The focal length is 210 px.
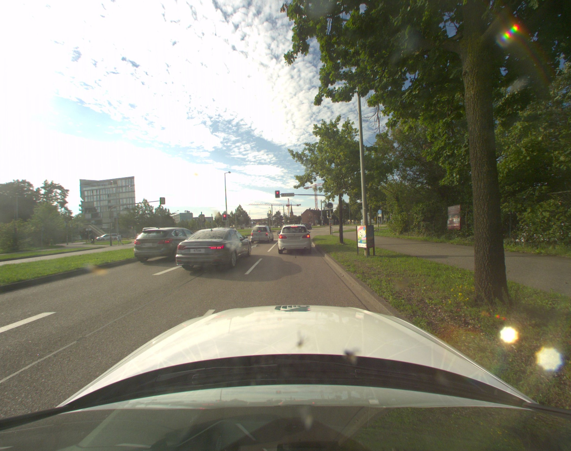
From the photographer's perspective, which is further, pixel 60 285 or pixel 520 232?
pixel 520 232

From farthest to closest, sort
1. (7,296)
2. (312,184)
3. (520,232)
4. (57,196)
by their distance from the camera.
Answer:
1. (57,196)
2. (312,184)
3. (520,232)
4. (7,296)

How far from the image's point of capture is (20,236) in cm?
2351

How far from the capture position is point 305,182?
14.6 m

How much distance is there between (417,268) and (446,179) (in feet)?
31.6

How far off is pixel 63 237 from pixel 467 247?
46.3 meters

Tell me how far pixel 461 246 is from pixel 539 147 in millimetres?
4115

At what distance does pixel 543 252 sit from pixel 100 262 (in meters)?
15.7

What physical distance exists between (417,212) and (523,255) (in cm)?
753

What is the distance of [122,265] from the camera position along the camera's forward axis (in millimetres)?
9263

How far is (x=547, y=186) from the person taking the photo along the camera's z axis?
24.7 feet

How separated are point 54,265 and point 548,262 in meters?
16.4

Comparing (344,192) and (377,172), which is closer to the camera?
(377,172)

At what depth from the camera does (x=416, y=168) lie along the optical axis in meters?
11.9

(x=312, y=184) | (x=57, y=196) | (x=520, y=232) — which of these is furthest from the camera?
(x=57, y=196)

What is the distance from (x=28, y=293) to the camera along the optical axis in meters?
5.36

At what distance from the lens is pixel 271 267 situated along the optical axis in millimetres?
7755

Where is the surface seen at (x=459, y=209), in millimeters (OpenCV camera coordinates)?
(8272, -723, 10379)

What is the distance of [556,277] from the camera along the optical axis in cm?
437

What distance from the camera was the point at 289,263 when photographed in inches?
336

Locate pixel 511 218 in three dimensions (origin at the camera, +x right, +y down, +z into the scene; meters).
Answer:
(9.18, -0.24, 8.84)

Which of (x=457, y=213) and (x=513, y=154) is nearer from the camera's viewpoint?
(x=513, y=154)

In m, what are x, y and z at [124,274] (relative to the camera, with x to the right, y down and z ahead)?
(-5.69, 1.69, 7.36)
